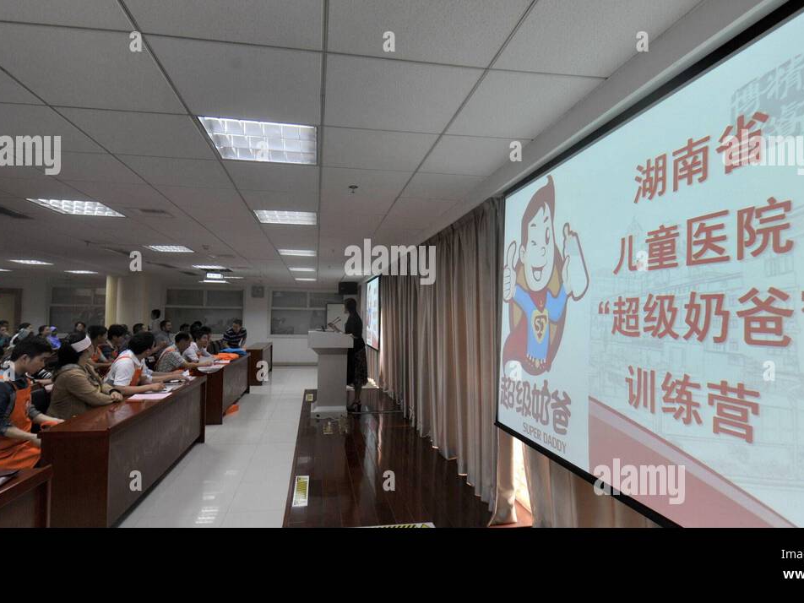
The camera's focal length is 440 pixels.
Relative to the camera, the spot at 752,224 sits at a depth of 5 ft.
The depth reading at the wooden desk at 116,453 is 10 ft.
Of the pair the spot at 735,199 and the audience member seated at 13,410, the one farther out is the audience member seated at 13,410.
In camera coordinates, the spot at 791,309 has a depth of 5 ft.
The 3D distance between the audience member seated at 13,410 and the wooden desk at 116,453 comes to 2 ft.
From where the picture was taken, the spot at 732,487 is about 5 ft away.
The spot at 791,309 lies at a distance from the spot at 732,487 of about 2 ft.
